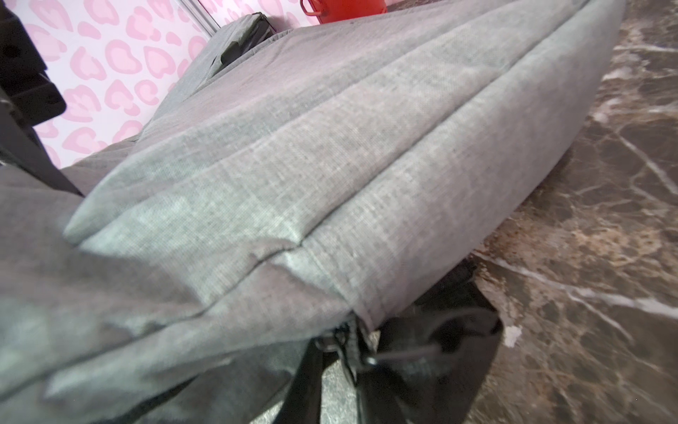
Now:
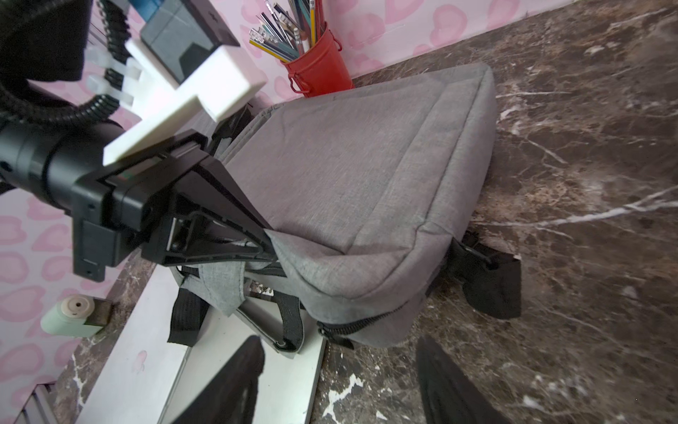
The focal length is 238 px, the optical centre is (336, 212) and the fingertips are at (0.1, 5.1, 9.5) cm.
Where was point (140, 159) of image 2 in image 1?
out of view
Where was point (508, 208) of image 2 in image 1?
[532, 246]
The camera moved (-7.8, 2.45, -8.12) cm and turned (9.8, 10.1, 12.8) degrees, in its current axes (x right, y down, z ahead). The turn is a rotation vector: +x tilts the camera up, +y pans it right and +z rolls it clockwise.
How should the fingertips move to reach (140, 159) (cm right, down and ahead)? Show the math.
Match in image 1: out of view, so can't triangulate
Depth ≈ 13.7 cm
Right of the camera ≈ -11.4 cm
Down from the camera ≈ -2.9 cm
From the fingertips = (right, down, depth) - fingertips = (-11.4, -2.9, 13.7) - (0.1, 5.1, 9.5) = (-11.5, -8.0, 4.2) cm
Between the fingers? no
